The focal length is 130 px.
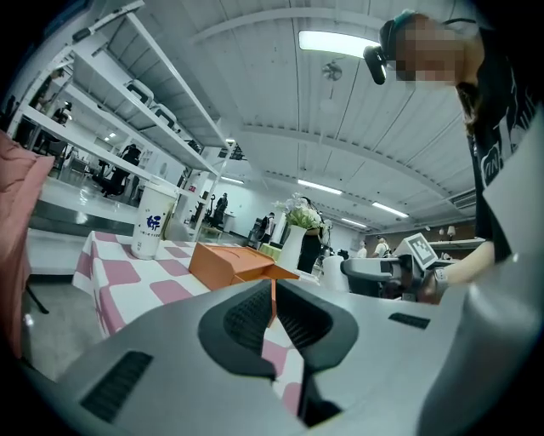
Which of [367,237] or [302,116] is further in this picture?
[367,237]

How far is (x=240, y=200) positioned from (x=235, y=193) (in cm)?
39.6

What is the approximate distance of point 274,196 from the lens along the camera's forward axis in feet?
15.111

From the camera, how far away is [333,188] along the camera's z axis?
10.223 ft

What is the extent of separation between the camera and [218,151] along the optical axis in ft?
6.678

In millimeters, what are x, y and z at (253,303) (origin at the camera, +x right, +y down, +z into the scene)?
(-12, 58, 76)

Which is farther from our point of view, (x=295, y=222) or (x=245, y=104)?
(x=245, y=104)

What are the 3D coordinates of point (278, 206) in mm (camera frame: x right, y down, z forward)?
(32, -52, 625)

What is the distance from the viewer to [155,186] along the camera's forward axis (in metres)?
0.221

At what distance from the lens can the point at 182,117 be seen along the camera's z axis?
115.5 centimetres

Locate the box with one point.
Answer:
[229,261]

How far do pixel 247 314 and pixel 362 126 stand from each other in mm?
2566

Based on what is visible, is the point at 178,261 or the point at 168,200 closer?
the point at 168,200

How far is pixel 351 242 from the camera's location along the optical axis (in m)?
4.621

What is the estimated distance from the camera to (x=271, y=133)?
229.7 cm

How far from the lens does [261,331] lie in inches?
3.09

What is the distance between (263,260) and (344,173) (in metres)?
3.353

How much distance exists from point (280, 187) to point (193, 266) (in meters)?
4.494
